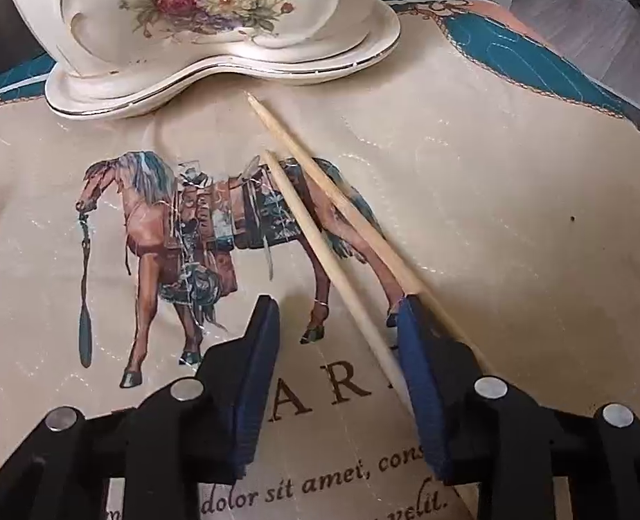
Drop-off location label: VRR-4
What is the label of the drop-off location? The drop-off location is labelled VRR-4.
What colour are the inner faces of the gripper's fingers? Dark blue
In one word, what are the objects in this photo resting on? Mat
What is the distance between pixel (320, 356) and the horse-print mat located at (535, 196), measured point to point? Approximately 10.4 cm.
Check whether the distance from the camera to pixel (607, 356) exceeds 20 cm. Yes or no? No.
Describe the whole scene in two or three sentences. Two thin, pale wooden sticks lie across a beige printed surface showing a brown horse with a saddle and some lettering. A white piece of crockery with a floral design and a dark rim line sits at the top left. Two black gripper fingers reach in from the bottom of the view.
